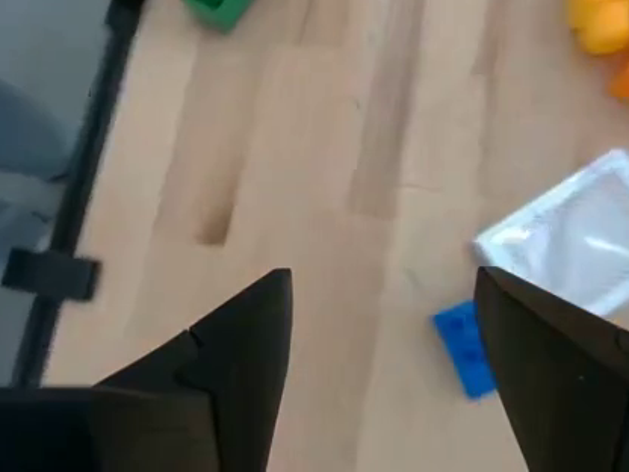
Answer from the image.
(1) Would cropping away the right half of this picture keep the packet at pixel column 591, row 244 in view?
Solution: no
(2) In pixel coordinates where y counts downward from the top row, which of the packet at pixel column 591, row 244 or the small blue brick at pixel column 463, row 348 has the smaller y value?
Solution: the packet
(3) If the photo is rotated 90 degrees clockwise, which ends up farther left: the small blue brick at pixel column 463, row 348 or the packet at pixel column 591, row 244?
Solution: the small blue brick
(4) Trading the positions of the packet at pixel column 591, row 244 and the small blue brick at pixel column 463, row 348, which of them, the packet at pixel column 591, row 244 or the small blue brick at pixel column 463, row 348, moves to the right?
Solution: the small blue brick
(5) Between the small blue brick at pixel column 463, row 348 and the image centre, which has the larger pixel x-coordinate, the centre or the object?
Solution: the object
